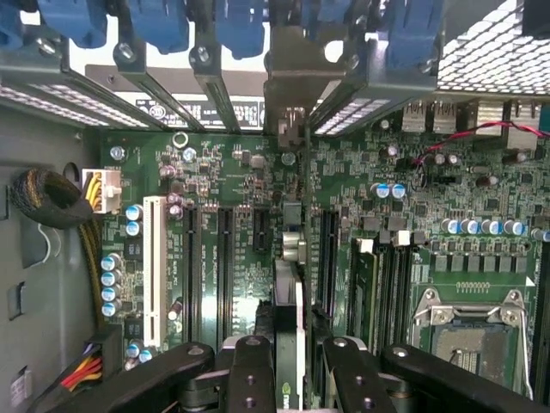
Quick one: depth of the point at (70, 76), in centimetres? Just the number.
10

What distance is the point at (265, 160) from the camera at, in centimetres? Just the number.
20

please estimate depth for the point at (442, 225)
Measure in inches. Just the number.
8

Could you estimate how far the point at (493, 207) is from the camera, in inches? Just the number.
8

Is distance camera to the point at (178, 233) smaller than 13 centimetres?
no

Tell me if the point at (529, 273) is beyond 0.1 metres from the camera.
yes

